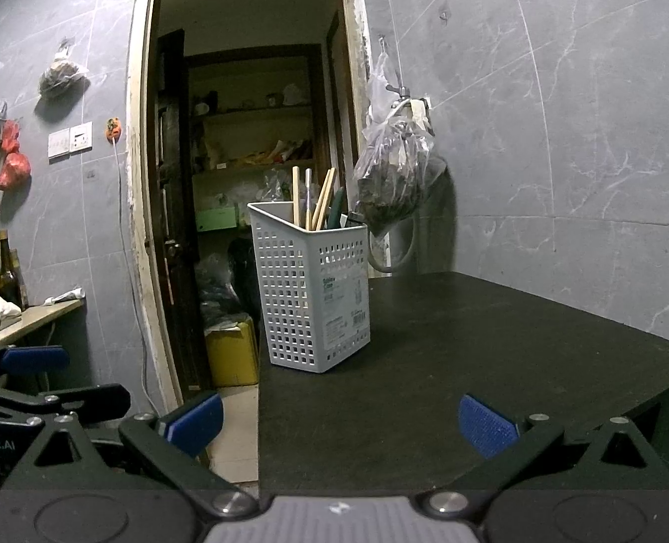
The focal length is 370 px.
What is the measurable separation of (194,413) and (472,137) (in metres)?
0.808

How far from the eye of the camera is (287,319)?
1.218ft

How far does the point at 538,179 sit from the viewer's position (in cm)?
56.0

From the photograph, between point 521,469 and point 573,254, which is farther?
point 573,254

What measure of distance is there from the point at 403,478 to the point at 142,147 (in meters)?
1.152

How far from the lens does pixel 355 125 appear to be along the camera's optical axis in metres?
1.156

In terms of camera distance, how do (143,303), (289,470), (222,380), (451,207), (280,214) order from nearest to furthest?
1. (289,470)
2. (280,214)
3. (451,207)
4. (143,303)
5. (222,380)

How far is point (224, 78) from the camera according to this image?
2188 mm

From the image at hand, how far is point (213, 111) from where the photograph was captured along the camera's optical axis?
2.182 meters

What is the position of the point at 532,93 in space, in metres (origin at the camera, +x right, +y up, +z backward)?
(0.338, 0.319, -0.528)

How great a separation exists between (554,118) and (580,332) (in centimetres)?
34.6

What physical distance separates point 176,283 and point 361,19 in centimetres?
147.4

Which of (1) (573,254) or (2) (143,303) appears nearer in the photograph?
(1) (573,254)

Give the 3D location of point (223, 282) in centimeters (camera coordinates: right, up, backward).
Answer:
(-62.3, -5.5, -203.7)

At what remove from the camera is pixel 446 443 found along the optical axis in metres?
0.222

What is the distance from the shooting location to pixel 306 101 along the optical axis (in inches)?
88.17

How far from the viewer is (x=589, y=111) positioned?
16.30 inches

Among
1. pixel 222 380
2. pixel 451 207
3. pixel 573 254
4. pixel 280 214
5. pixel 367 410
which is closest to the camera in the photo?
pixel 367 410

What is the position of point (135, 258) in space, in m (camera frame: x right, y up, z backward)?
(-0.601, 0.052, -1.015)

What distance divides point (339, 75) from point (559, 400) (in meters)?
2.138

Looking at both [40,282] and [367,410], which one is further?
[40,282]

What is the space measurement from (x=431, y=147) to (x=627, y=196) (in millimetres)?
492

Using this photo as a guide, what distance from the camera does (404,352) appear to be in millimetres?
402
